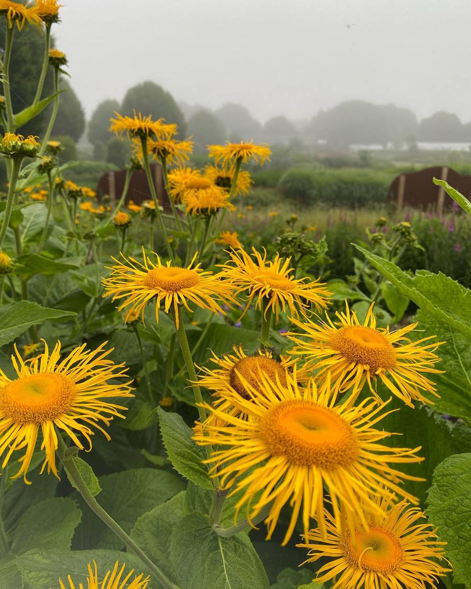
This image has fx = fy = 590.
Going by depth from the camera, is the yellow daisy flower @ 302,454 the nearer one relative to the green stem @ 155,194?
Yes.
Depth ordering question: the flower center disc @ 310,434 in front of pixel 459,506 relative to the camera?
Yes.
Find the depth of pixel 286,454.
Roughly 206 millimeters.
Q: distance between the flower center disc @ 310,434 and pixel 459,506?
Roughly 117 millimeters.
How much greater is the camera distance to pixel 133,480 than to pixel 33,410?
Roughly 157 millimeters.
Let me check the distance from pixel 133,480 to the green stem @ 155,194.
Roughly 219 millimeters.
Calculate the distance from the yellow daisy flower @ 302,454 to pixel 286,454.
Roughly 6 millimeters.
